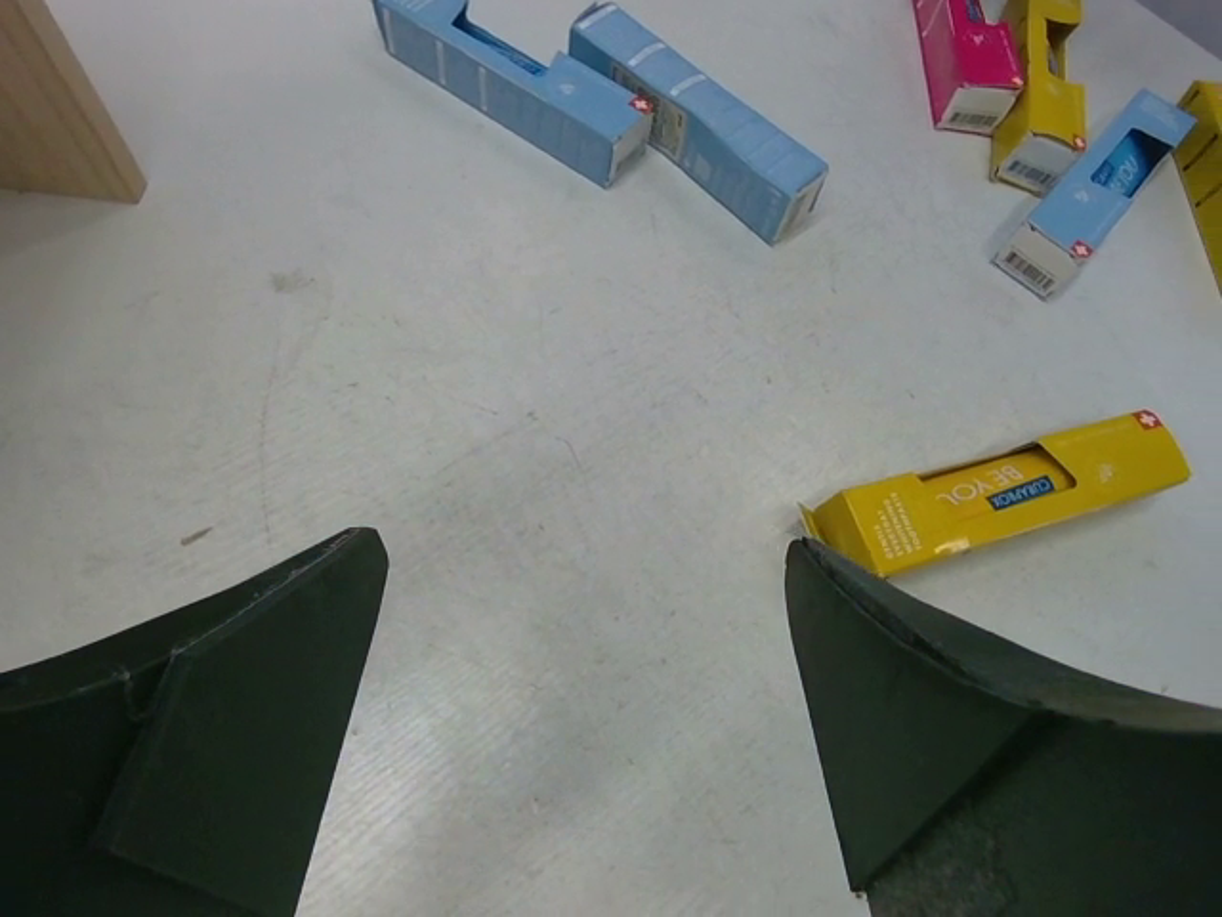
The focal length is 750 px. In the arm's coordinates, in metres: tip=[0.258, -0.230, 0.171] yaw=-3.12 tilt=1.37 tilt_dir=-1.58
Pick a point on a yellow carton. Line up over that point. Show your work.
Yellow carton: at (902, 524)
Spot straight below the gripper: (548, 701)
Offset right in the picture ≈ 0.137 m
Offset up in the picture ≈ 0.066 m
Picture right, in the arm's axes = (cos(yaw), sin(yaw)) = (cos(-3.12), sin(-3.12)) = (-1.000, -0.022)
Picture up, in the arm's axes = (-sin(yaw), cos(yaw)) = (0.022, -1.000)
Move = offset right × picture right + offset up × picture up = 0.137 × (-1.000, -0.022) + 0.066 × (0.022, -1.000) = (-0.136, -0.069) m
New position = tip + move = (0.258, -0.230) + (-0.136, -0.069) = (0.122, -0.299) m
Distance to move = √((-0.136)² + (-0.069)²) = 0.153 m
Already lined up (within 0.02 m)? 0.153 ≥ 0.02, so no
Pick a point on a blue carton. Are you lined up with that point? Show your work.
Blue carton: at (732, 151)
Spot straight below the gripper: (548, 701)
Offset right in the picture ≈ 0.079 m
Offset up in the picture ≈ 0.261 m
Picture right, in the arm's axes = (cos(yaw), sin(yaw)) = (cos(-3.12), sin(-3.12)) = (-1.000, -0.022)
Picture up, in the arm's axes = (-sin(yaw), cos(yaw)) = (0.022, -1.000)
Move = offset right × picture right + offset up × picture up = 0.079 × (-1.000, -0.022) + 0.261 × (0.022, -1.000) = (-0.073, -0.263) m
New position = tip + move = (0.258, -0.230) + (-0.073, -0.263) = (0.185, -0.493) m
Distance to move = √((-0.073)² + (-0.263)²) = 0.273 m
Lined up (within 0.02 m)? 0.273 ≥ 0.02, so no
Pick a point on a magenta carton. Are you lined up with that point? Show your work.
Magenta carton: at (974, 75)
Spot straight below the gripper: (548, 701)
Offset right in the picture ≈ 0.230 m
Offset up in the picture ≈ 0.349 m
Picture right, in the arm's axes = (cos(yaw), sin(yaw)) = (cos(-3.12), sin(-3.12)) = (-1.000, -0.022)
Picture up, in the arm's axes = (-sin(yaw), cos(yaw)) = (0.022, -1.000)
Move = offset right × picture right + offset up × picture up = 0.230 × (-1.000, -0.022) + 0.349 × (0.022, -1.000) = (-0.222, -0.354) m
New position = tip + move = (0.258, -0.230) + (-0.222, -0.354) = (0.036, -0.584) m
Distance to move = √((-0.222)² + (-0.354)²) = 0.418 m
Lined up (within 0.02 m)? 0.418 ≥ 0.02, so no
